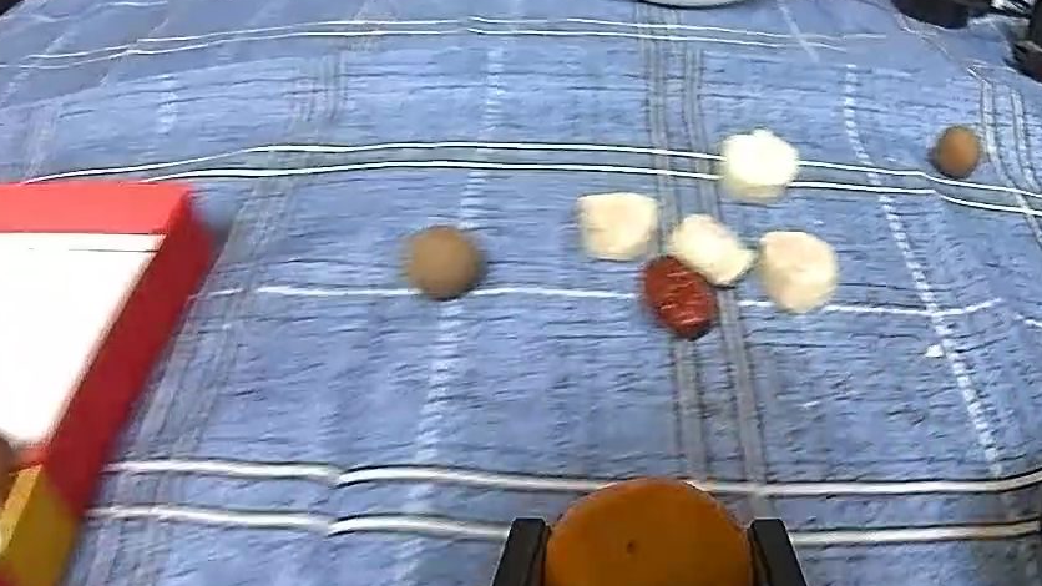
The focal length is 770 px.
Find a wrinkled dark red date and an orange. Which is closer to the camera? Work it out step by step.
Wrinkled dark red date: pixel (678, 293), depth ≈ 22.4 cm
Orange: pixel (643, 564), depth ≈ 10.3 cm
Compare the depths: 10.3 < 22.4
Closer to the camera: orange
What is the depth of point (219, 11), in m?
0.388
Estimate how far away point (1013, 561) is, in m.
0.178
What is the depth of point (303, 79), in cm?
30.3
